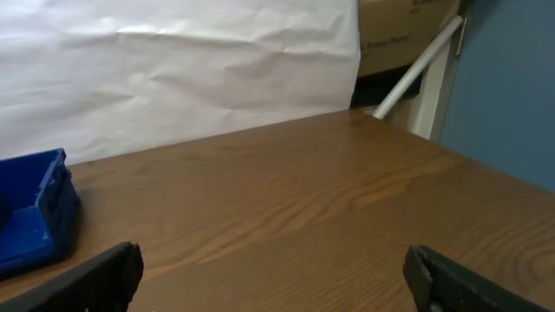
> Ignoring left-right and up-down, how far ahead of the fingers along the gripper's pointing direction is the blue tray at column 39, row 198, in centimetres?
16.4 cm.
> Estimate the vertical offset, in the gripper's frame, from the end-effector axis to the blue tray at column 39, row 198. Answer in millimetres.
105 mm down.
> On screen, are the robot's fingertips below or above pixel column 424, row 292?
Above.
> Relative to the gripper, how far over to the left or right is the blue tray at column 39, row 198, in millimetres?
253 mm to the left.
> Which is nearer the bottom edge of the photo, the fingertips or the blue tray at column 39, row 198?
The fingertips.
